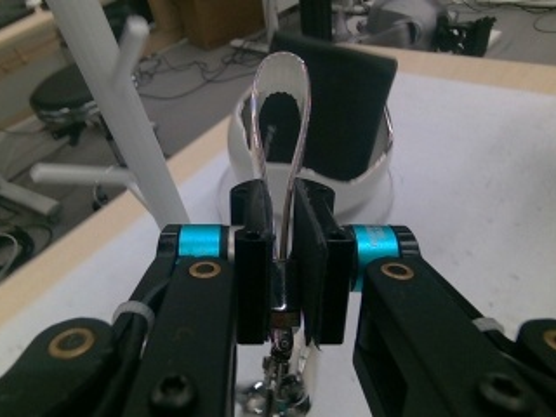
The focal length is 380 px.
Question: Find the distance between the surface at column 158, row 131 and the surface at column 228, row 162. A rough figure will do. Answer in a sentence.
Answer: That's roughly 143 cm.

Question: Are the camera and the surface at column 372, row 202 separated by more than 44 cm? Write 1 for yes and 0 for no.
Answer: 0

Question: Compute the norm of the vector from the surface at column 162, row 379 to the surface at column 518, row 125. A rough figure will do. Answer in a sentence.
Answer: My estimate is 46 cm.

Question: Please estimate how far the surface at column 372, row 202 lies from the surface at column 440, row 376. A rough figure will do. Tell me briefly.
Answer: Best guess: 29 cm.

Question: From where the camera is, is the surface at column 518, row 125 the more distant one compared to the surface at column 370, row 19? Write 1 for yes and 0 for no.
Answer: 0

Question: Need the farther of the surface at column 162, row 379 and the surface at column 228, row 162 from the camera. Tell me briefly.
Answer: Probably the surface at column 228, row 162.

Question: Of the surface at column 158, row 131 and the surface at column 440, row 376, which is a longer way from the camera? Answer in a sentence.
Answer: The farther one is the surface at column 158, row 131.

